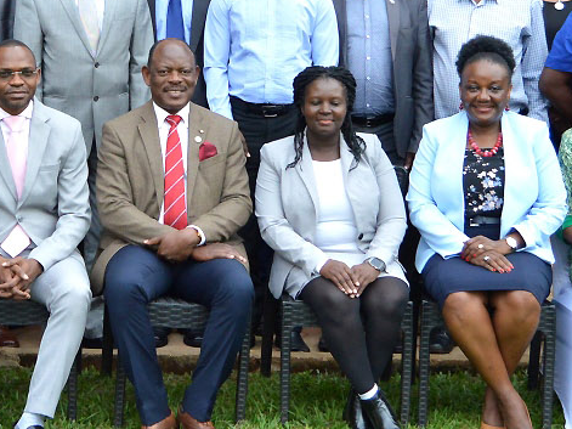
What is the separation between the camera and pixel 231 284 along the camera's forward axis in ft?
16.3

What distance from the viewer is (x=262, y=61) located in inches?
233

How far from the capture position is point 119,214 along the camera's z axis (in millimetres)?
5178

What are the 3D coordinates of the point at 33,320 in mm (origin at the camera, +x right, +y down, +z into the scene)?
(-1016, 428, 4986)

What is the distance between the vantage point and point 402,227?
5399mm

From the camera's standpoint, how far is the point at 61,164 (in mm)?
5183

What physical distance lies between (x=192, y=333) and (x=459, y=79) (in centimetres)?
173

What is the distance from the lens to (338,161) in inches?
213

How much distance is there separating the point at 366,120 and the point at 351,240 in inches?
37.9

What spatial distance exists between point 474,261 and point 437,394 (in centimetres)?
84

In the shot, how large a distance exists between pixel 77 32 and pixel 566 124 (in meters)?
2.38

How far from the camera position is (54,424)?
5011mm

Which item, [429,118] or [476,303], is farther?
[429,118]

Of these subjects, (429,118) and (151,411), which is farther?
(429,118)

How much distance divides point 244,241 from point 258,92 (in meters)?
0.70

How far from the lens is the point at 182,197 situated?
527 cm

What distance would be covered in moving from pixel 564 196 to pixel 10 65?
2355 mm

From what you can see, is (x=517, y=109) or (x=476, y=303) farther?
(x=517, y=109)

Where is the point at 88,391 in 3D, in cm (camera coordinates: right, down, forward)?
(-88, 79, 555)

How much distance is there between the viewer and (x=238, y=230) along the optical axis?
17.7 feet

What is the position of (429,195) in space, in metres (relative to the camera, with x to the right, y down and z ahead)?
(0.59, -0.08, 5.43)
